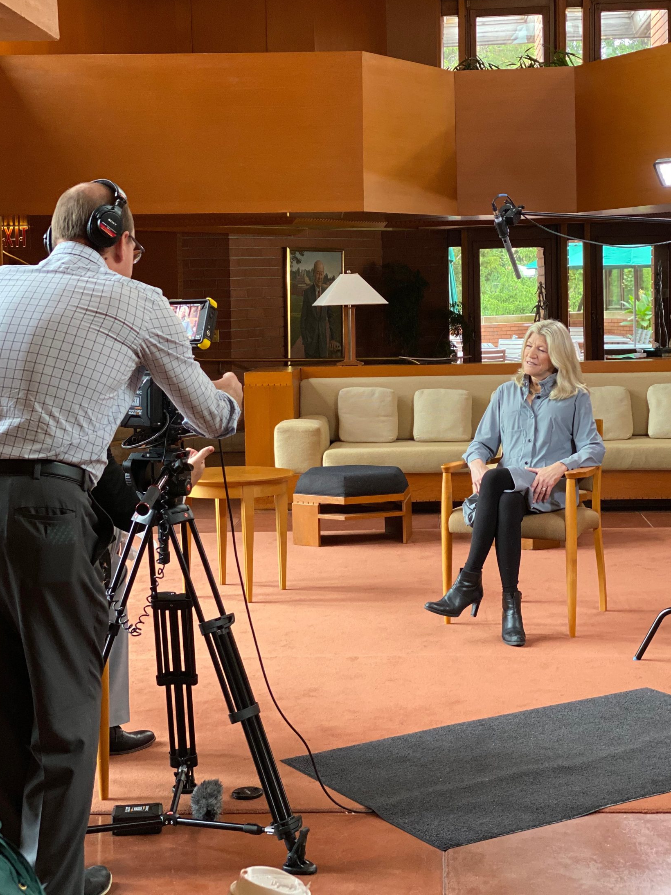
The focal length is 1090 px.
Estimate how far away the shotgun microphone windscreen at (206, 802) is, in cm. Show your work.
Edge pixels: (207, 779), (207, 821)
Actual size ≈ 10.5 cm
Size in the image = 821 − 779 = 42 px
Depth = focal length × actual size ÷ size in the image = 1090 × 10.5 ÷ 42 = 272.5 cm
